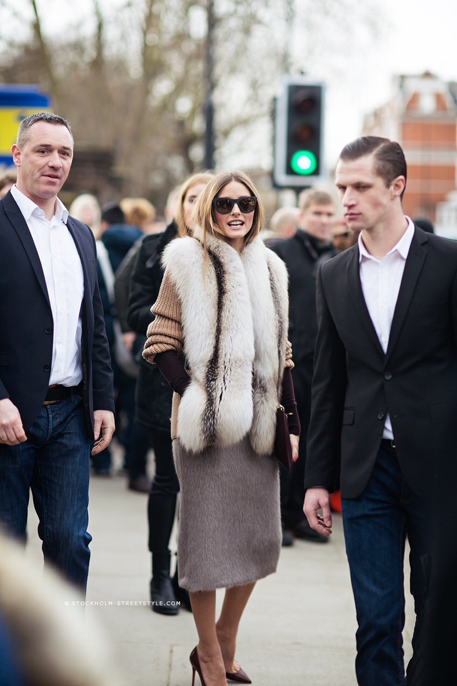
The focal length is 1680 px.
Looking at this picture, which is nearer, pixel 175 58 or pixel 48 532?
pixel 48 532

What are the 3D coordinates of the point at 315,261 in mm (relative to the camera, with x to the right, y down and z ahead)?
(610, -570, 11774)

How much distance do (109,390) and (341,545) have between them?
5301mm

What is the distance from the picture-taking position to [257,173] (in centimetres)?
5462

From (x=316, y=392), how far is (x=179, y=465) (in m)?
0.93

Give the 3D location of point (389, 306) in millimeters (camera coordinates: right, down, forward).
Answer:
(546, -123, 5691)

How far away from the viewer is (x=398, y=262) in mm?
5789

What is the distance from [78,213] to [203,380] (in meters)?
8.85

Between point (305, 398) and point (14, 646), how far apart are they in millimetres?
10148

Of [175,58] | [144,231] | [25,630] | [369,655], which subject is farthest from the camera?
[175,58]

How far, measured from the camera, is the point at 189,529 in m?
6.67

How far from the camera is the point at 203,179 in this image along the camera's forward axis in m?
8.71

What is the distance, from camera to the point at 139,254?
9145 millimetres

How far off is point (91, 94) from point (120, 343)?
1431 inches

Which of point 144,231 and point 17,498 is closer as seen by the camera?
point 17,498

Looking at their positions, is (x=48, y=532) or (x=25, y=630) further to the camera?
(x=48, y=532)

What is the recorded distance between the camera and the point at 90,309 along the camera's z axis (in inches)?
259

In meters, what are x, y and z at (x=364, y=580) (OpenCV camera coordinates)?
(0.46, 0.80, 5.65)

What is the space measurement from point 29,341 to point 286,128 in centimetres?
1123

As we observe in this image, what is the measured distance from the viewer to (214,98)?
51.9m

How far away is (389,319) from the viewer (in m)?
5.68

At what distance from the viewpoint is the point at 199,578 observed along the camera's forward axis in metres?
6.54

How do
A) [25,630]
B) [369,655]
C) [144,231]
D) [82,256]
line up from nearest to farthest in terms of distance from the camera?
[25,630], [369,655], [82,256], [144,231]
